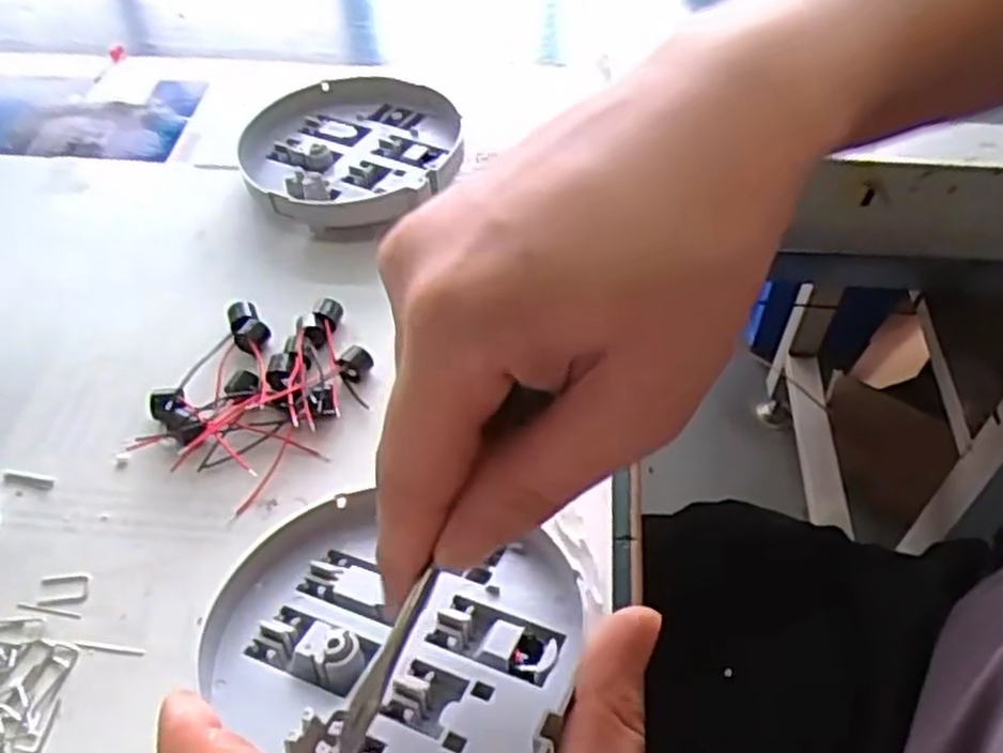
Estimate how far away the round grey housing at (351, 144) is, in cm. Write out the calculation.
Opposite edges: (238, 166), (463, 140)
Actual span ≈ 10.9 cm
Span in the image = sqrt((463 - 238)^2 + (166 - 140)^2) = 226 px
Focal length ≈ 830 px
Distance = focal length * actual span / span in the image = 830 * 10.9 / 226 = 40.0 cm
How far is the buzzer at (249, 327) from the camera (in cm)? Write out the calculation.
Opposite edges: (231, 303), (261, 350)
Actual span ≈ 2.2 cm
Span in the image = sqrt((261 - 231)^2 + (350 - 303)^2) = 56 px
Distance = focal length * actual span / span in the image = 830 * 2.2 / 56 = 32.6 cm
